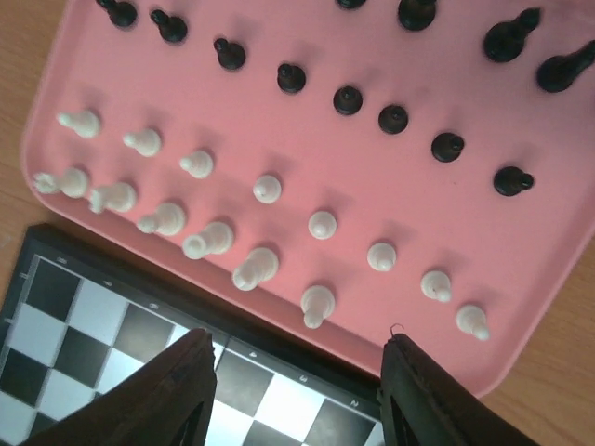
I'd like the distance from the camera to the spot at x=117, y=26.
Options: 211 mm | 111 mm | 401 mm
211 mm
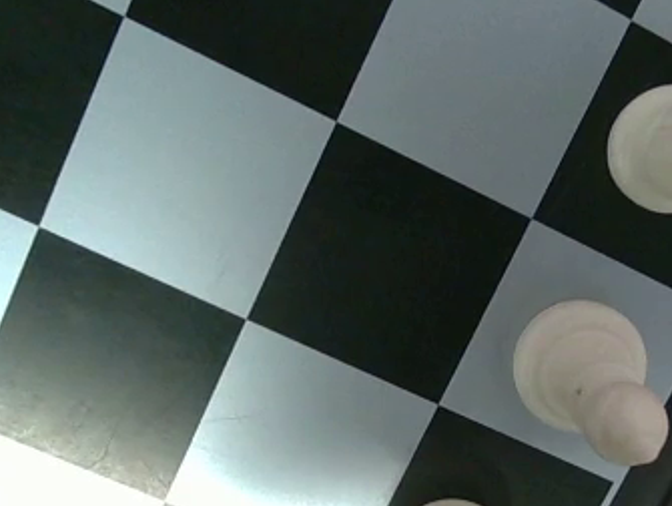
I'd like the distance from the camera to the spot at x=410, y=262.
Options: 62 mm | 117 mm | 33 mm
117 mm
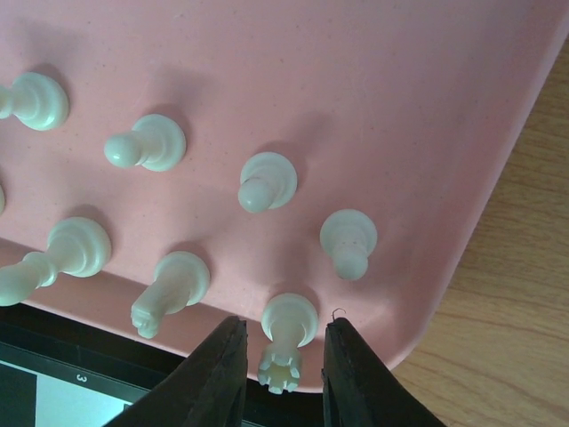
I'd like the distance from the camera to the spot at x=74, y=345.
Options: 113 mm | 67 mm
113 mm
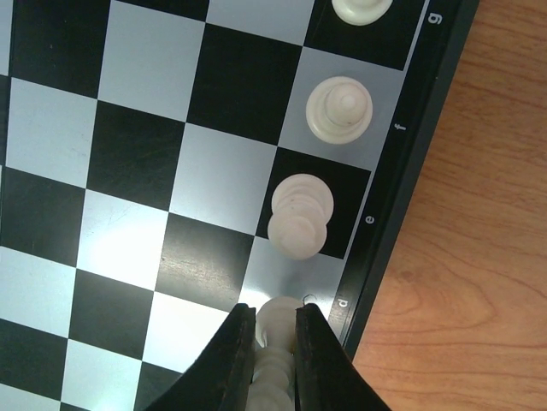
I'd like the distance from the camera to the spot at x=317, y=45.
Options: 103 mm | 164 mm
103 mm
